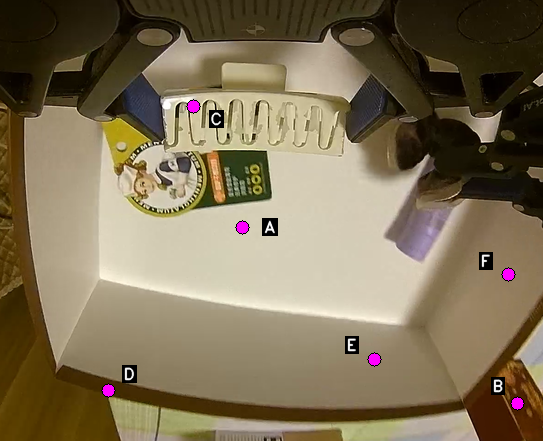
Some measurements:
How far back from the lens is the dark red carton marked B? 31.9 cm
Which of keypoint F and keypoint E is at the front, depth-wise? keypoint F
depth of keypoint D 19.4 cm
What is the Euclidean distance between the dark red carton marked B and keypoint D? 47.0 cm
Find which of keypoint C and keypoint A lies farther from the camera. keypoint A
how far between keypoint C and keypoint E 26.1 cm
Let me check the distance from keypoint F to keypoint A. 22.9 cm
